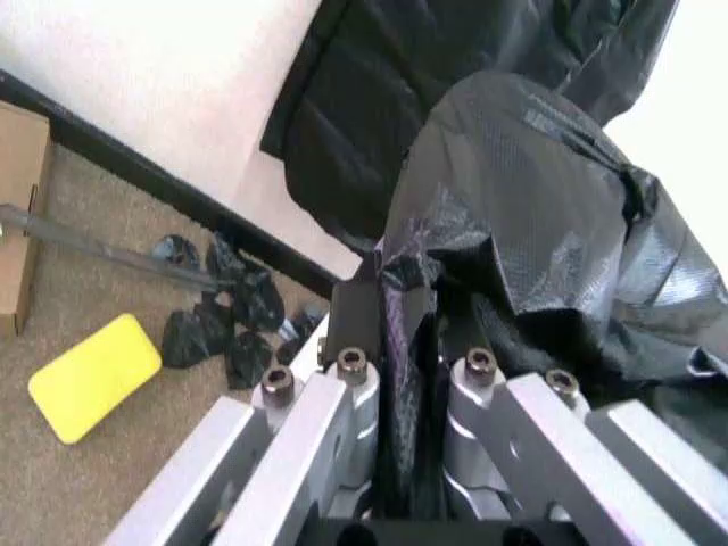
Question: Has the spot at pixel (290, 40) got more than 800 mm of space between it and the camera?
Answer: Nope

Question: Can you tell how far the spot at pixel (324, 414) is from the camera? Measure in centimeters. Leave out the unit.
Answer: 7

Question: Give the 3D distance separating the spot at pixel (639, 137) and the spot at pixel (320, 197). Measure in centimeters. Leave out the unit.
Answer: 37

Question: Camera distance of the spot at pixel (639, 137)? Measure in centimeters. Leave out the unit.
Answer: 42

